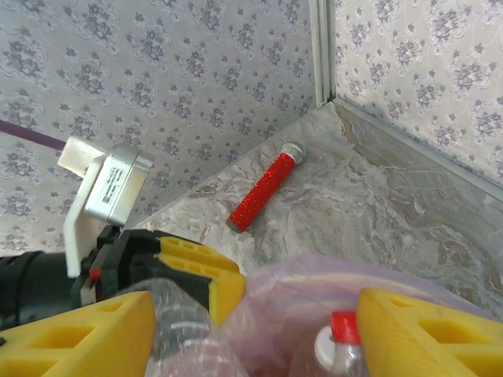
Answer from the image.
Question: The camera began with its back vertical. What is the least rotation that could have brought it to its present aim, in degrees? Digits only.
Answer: 51

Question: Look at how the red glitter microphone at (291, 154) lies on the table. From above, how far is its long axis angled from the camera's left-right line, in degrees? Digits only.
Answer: 50

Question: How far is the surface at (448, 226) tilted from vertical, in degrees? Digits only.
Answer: 90

